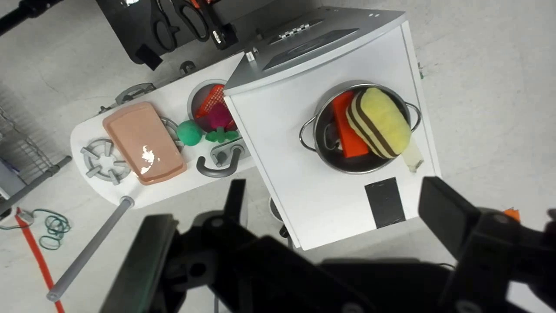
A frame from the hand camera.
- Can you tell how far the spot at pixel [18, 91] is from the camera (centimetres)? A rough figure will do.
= 132
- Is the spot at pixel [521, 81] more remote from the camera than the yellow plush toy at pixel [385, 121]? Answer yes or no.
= Yes
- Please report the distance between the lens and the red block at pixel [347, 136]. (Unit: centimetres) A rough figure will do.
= 42
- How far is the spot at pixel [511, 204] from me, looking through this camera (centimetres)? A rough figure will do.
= 149
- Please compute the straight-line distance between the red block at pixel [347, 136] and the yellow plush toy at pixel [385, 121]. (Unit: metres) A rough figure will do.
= 0.06
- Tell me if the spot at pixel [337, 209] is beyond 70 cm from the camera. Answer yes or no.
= No
